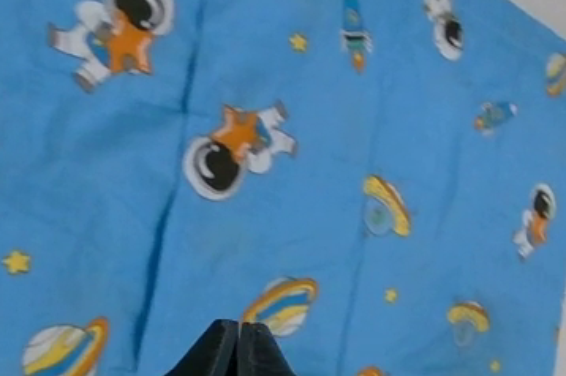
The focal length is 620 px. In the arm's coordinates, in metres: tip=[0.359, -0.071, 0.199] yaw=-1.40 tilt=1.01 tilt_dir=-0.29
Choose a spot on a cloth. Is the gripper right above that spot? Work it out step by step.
Cloth: at (215, 97)
Spot straight below the gripper: (27, 289)
Gap right in the picture ≈ 0.103 m
Gap up in the picture ≈ 0.105 m
Picture right, in the arm's axes = (cos(yaw), sin(yaw)) = (cos(-1.40), sin(-1.40)) = (0.170, -0.985)
Picture up, in the arm's axes = (-sin(yaw), cos(yaw)) = (0.985, 0.170)
Move = gap right × picture right + gap up × picture up = 0.103 × (0.170, -0.985) + 0.105 × (0.985, 0.170) = (0.121, -0.084) m
Goal = tip + move = (0.359, -0.071) + (0.121, -0.084) = (0.480, -0.155) m
Length of the move = √(0.121² + (-0.084)²) = 0.147 m
Lined up (within 0.02 m)? 0.147 ≥ 0.02, so no
